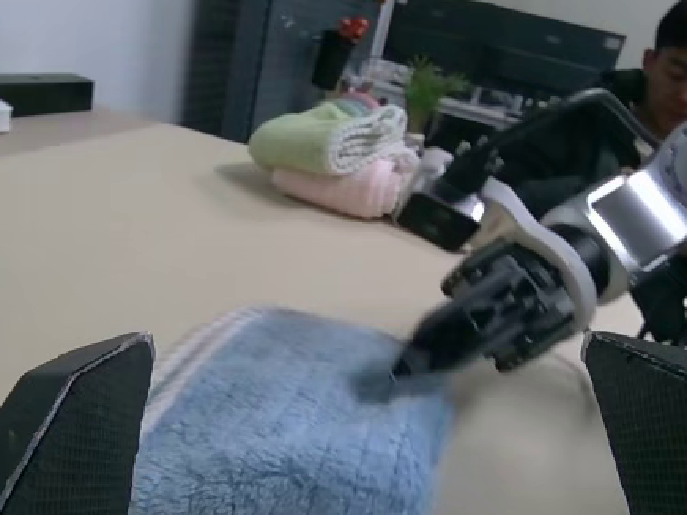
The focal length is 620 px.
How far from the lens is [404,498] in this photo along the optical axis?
0.652ft

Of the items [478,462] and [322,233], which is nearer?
[478,462]

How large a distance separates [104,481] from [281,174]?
0.56 m

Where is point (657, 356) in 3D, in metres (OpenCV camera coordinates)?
(0.042, 0.013, 0.084)

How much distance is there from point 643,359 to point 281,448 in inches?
5.86

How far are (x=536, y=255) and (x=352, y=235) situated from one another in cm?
27.9

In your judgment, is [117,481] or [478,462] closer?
[117,481]

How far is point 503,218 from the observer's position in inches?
12.64

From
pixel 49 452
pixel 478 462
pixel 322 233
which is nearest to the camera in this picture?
pixel 49 452

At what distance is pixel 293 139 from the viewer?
616mm

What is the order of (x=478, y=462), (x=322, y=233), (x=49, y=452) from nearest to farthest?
(x=49, y=452), (x=478, y=462), (x=322, y=233)

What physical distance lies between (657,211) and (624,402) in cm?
27.3

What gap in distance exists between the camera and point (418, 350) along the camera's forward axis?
280mm

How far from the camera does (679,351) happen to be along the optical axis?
86 millimetres

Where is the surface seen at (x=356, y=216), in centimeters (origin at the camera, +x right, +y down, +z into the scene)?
(1.3, -4.0, 63.0)

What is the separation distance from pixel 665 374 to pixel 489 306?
0.21 meters

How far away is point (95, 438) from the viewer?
0.250 ft

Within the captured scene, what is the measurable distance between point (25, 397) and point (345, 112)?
69.6 centimetres

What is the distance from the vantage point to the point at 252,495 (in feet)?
0.64

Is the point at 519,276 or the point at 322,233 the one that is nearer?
the point at 519,276

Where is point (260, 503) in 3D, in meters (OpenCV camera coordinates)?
(-0.027, 0.080, 0.195)

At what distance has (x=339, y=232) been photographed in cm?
57.7

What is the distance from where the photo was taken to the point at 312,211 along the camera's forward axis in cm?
61.6
